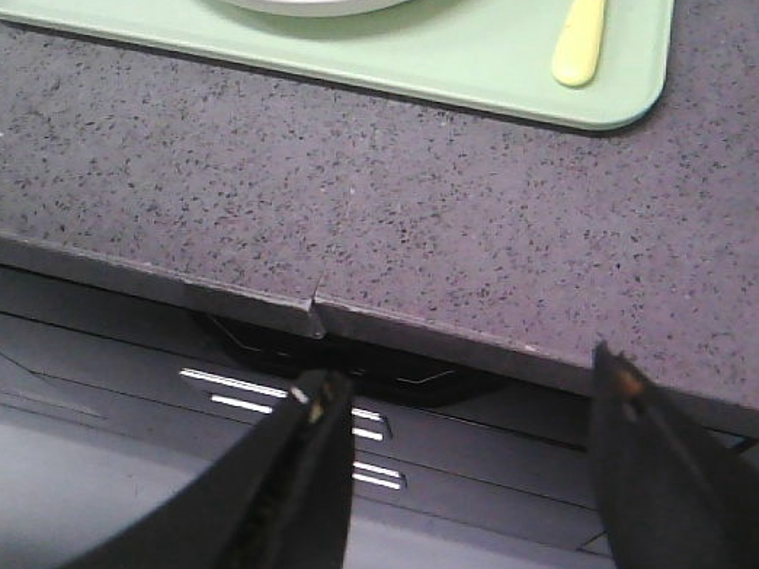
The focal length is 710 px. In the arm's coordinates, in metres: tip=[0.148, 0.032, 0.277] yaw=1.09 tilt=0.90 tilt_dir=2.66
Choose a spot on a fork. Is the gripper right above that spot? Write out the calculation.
Fork: at (576, 56)
Spot straight below the gripper: (478, 550)
Offset right in the picture ≈ 0.059 m
Offset up in the picture ≈ 0.229 m
Picture right, in the arm's axes = (cos(yaw), sin(yaw)) = (cos(1.09), sin(1.09)) = (0.462, 0.887)
Picture up, in the arm's axes = (-sin(yaw), cos(yaw)) = (-0.887, 0.462)
Move = offset right × picture right + offset up × picture up = 0.059 × (0.462, 0.887) + 0.229 × (-0.887, 0.462) = (-0.176, 0.158) m
Target = tip + move = (0.148, 0.032) + (-0.176, 0.158) = (-0.028, 0.190) m
Length of the move = √((-0.176)² + 0.158²) = 0.237 m
Lined up (within 0.02 m)? 0.237 ≥ 0.02, so no
